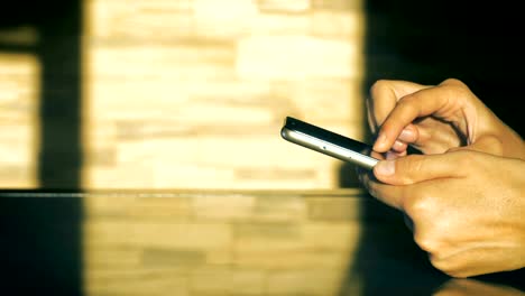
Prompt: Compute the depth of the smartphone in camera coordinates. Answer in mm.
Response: 680 millimetres

